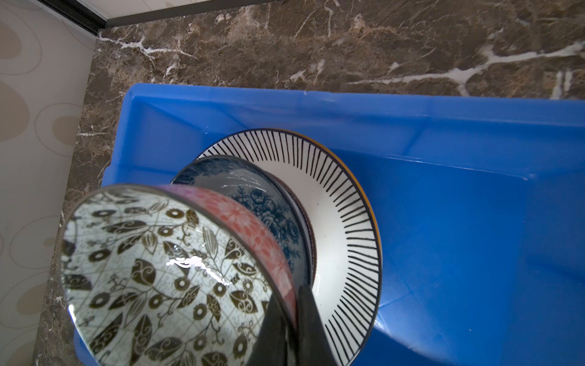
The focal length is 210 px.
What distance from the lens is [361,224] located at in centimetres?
15.1

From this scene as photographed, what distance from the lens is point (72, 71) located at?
0.427 meters

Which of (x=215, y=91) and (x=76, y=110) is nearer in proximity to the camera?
(x=215, y=91)

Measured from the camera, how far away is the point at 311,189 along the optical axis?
0.184 m

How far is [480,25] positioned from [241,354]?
0.311m

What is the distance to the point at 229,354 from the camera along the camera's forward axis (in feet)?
0.405

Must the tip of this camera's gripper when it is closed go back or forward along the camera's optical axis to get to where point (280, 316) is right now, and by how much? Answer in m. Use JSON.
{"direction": "back", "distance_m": 0.020}

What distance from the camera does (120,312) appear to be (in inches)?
4.53

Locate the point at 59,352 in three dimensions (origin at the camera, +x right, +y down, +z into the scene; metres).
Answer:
(-0.410, 0.281, 0.360)

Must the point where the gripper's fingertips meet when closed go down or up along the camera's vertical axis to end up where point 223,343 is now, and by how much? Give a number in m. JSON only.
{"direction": "down", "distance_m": 0.044}

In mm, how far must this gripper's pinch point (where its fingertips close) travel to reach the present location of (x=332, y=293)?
91

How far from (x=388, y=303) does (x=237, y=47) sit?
13.08 inches

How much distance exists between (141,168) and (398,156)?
0.254 m

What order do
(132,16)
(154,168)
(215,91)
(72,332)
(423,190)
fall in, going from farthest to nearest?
1. (132,16)
2. (72,332)
3. (154,168)
4. (423,190)
5. (215,91)

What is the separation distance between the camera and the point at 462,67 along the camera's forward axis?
0.188m

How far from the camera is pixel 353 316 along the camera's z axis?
0.151 meters

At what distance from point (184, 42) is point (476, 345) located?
476 mm

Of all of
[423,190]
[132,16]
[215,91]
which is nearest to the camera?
[215,91]

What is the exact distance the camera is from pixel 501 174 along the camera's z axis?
16.6 centimetres

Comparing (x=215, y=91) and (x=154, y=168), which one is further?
(x=154, y=168)

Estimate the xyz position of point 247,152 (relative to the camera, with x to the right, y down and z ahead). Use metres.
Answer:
(-0.043, -0.025, 0.195)

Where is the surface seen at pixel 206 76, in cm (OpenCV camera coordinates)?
(-12.4, -14.2, 29.6)

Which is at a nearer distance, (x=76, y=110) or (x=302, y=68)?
(x=302, y=68)

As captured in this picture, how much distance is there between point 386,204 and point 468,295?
9.0 cm

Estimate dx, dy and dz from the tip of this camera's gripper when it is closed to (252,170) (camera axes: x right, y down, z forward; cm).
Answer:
(-2.3, -5.7, 2.8)

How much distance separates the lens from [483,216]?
0.550ft

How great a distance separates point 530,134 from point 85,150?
22.90 inches
